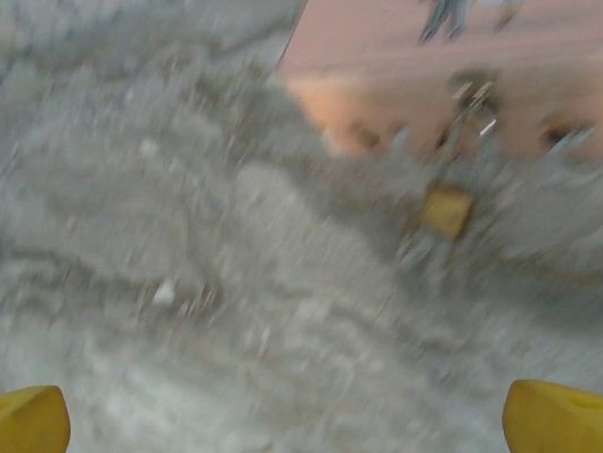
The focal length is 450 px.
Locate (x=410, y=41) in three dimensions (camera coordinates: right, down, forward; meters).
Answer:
(0.059, -0.100, 0.245)

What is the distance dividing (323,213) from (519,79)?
0.499ft

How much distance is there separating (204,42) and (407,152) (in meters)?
0.306

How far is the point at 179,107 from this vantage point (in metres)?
0.465

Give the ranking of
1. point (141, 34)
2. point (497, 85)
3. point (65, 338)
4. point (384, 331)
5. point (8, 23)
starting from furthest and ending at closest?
1. point (8, 23)
2. point (141, 34)
3. point (65, 338)
4. point (384, 331)
5. point (497, 85)

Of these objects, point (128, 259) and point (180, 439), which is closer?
point (180, 439)

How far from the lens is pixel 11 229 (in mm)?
500

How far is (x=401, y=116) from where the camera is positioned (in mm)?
275

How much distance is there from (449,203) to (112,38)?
0.556 metres

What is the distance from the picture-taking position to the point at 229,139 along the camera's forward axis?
16.01 inches

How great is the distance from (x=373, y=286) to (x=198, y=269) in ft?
0.473

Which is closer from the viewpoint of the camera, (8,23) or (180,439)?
(180,439)

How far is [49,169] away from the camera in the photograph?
1.724 feet

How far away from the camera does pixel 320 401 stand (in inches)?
10.34

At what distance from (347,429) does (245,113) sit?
285 mm

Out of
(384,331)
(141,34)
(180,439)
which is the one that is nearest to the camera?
(384,331)

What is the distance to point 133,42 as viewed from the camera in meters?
0.580

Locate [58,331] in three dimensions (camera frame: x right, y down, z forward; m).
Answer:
(-0.219, 0.094, 0.387)

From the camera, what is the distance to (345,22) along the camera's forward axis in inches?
10.83

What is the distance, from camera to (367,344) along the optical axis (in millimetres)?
267

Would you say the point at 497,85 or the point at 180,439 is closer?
the point at 497,85

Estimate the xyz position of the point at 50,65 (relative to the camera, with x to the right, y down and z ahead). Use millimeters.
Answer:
(-387, -248, 669)

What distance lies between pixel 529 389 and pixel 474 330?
168mm
